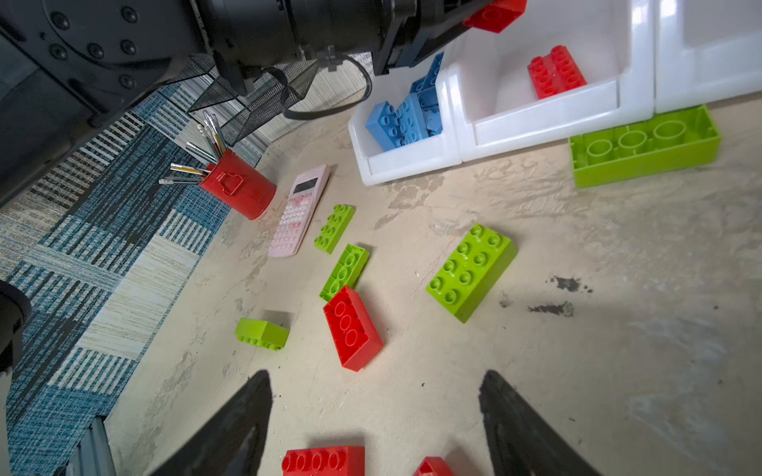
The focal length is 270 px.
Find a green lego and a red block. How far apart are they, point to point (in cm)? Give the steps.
Green lego: pixel (668, 142), depth ≈ 15.6 cm
Red block: pixel (358, 342), depth ≈ 21.8 cm
Gap in the image plane ≈ 22.8 cm
Depth gap = 21.8 - 15.6 = 6.2 cm
Straight-line distance = √(gap in the image plane² + depth gap²) = √(22.8² + 6.2²) = 23.6 cm
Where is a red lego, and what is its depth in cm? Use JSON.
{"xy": [337, 460], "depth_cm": 17.9}
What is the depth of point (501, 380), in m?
0.085
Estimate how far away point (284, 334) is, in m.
0.307
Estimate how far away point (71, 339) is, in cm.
54.6
